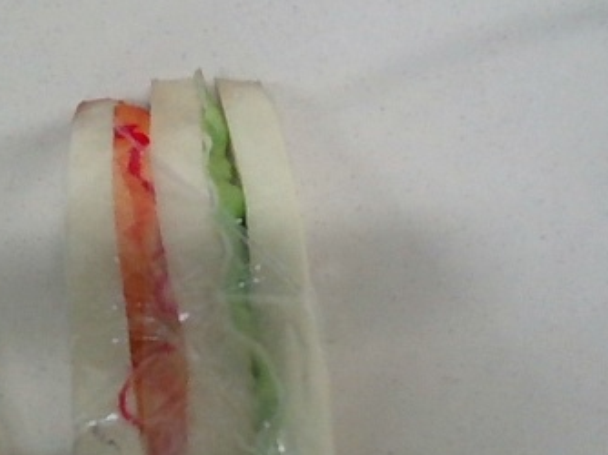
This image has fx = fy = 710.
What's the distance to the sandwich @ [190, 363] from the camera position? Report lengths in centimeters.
12cm
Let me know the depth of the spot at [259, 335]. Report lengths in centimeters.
13cm
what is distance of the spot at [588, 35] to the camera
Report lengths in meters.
0.17m
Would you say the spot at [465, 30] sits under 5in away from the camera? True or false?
false
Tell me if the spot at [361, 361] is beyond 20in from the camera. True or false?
false
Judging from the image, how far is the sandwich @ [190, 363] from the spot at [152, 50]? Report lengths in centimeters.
9cm
